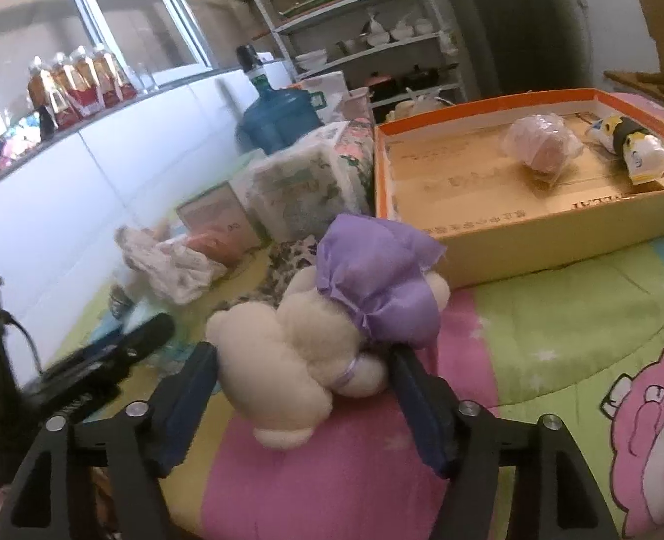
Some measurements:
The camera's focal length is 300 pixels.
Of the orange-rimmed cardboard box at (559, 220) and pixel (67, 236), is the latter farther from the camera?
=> yes
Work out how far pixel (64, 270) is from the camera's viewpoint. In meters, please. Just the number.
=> 0.343
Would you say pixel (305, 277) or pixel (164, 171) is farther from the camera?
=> pixel (164, 171)
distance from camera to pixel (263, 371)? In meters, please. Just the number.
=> 0.099
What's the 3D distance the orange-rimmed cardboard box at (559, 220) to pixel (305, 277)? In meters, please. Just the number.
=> 0.119
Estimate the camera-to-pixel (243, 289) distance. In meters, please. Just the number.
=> 0.222
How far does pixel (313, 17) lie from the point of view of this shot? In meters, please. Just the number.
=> 1.382
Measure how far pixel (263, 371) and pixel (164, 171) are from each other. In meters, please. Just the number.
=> 0.665
